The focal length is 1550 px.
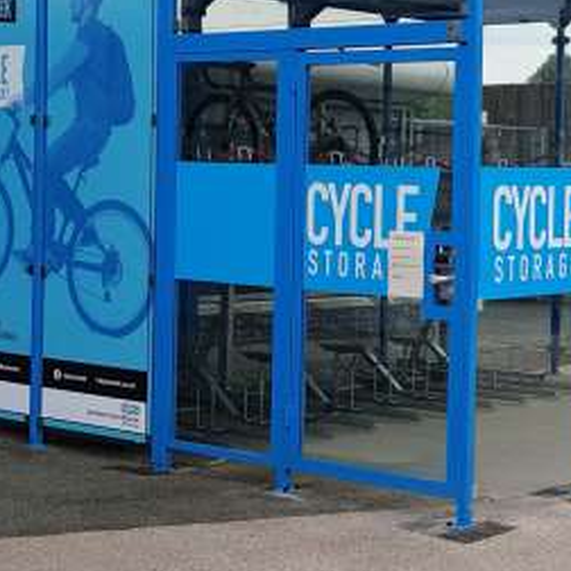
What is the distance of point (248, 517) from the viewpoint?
315 inches

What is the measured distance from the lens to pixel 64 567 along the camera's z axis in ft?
22.7

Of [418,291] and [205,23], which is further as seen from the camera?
[205,23]

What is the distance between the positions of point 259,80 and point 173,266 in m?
1.25

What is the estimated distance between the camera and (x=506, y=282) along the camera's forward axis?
311 inches

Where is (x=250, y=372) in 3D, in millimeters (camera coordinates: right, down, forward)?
(-205, 514, 9321)

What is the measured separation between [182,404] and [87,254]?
43.2 inches

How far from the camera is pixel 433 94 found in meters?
7.88

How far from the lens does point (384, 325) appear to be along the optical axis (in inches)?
354

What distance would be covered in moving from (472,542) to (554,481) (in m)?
1.29

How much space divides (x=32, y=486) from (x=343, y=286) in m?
2.09

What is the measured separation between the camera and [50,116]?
9870 mm

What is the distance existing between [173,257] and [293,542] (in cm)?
236

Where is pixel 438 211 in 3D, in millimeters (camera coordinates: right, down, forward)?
(771, -370, 7779)

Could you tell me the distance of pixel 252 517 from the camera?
7.99 metres

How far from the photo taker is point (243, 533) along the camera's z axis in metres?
7.59

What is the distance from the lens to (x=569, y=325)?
855 cm

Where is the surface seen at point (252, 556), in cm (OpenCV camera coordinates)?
(-14, 121, 714)

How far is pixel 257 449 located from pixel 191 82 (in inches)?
87.3
